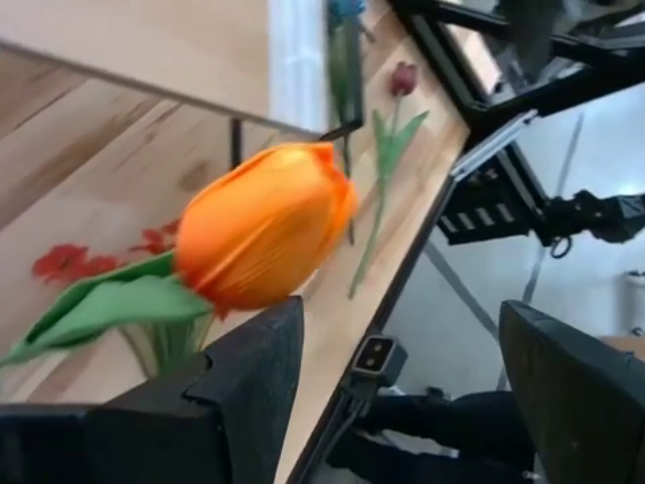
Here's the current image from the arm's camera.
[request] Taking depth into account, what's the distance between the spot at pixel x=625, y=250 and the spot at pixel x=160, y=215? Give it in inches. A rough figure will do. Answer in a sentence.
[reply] Between the spot at pixel x=625, y=250 and the spot at pixel x=160, y=215, the distance is 162 inches.
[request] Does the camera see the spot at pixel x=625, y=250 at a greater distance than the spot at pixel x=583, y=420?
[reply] Yes.
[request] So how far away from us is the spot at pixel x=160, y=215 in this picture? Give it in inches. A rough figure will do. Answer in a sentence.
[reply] The spot at pixel x=160, y=215 is at a depth of 15 inches.
